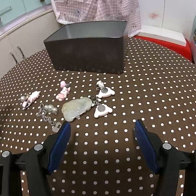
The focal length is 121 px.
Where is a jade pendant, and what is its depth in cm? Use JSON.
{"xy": [77, 109], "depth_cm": 15.6}
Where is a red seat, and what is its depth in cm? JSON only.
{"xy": [162, 41], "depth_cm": 100.5}
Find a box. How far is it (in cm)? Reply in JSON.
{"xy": [88, 51], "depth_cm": 18.3}
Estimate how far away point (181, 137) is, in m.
0.118
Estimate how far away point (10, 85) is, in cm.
23.4
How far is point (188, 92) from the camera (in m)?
0.159
